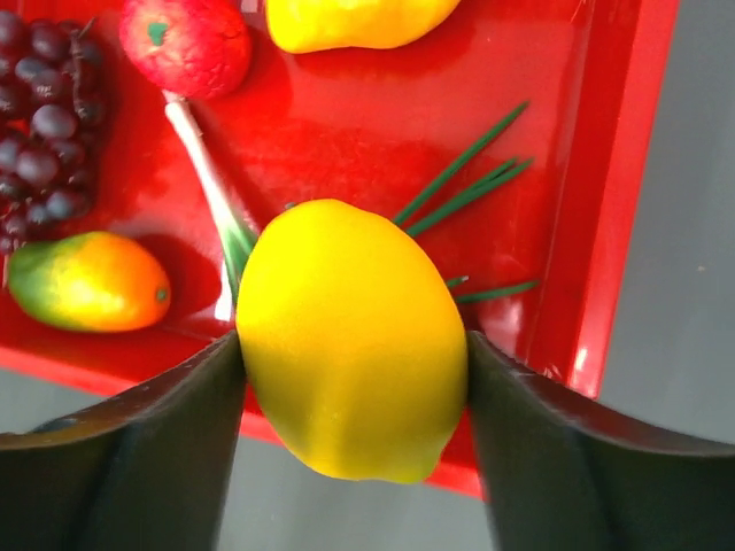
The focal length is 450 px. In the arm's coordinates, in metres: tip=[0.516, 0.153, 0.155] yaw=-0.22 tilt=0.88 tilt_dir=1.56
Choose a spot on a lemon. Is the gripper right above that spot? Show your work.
Lemon: at (350, 330)
Where the gripper would land: (356, 340)
Error right in the image: about 0.007 m
Error up in the image: about 0.009 m
Image right, in the arm's axes = (cos(yaw), sin(yaw)) = (cos(-0.22), sin(-0.22)) = (0.976, -0.218)
Image up, in the arm's axes = (-sin(yaw), cos(yaw)) = (0.218, 0.976)
Move = error right * image right + error up * image up = 0.007 * (0.976, -0.218) + 0.009 * (0.218, 0.976) = (0.009, 0.007) m
New position = tip + move = (0.516, 0.153) + (0.009, 0.007) = (0.525, 0.160) m
Length of the move = sqrt(0.009^2 + 0.007^2) = 0.011 m
Lined up (within 0.02 m)? 0.011 < 0.02, so yes
